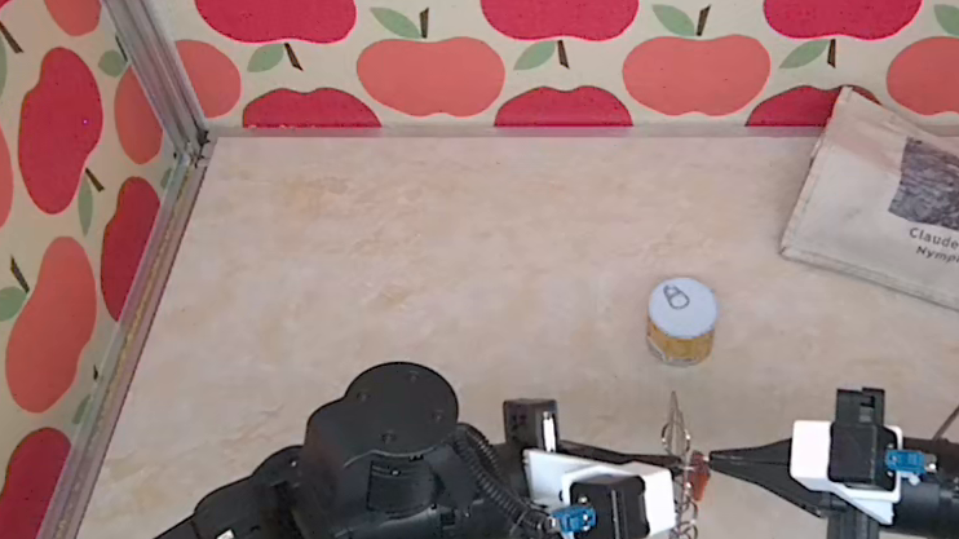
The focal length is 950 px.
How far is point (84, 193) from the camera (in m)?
1.04
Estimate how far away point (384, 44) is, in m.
1.18
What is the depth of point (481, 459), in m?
0.53
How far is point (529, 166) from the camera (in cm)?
120.7
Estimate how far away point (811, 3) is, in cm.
114.6
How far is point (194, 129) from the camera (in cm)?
126.4
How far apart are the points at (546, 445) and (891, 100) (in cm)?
88.1
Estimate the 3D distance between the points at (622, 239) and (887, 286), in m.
0.31
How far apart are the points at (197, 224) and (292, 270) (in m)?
0.15
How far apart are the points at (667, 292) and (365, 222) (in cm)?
39.3
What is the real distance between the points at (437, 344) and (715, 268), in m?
0.33
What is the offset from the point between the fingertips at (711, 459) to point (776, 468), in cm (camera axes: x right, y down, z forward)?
3.4, -0.3, -3.2
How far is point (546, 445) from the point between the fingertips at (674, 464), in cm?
10.3
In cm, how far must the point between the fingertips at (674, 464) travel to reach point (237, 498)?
25.8
